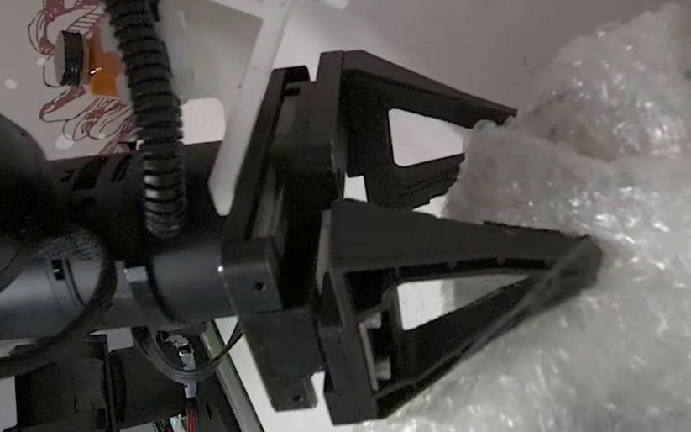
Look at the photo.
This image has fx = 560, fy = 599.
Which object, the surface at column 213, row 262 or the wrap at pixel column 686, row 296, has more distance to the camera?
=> the surface at column 213, row 262
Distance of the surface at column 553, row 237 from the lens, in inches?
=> 5.8 in
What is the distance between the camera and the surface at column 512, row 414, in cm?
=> 14.8 cm
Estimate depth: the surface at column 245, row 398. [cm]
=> 46.3 cm
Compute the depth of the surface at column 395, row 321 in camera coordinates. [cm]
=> 16.0 cm
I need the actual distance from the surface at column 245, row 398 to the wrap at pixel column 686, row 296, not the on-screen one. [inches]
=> 15.5 in
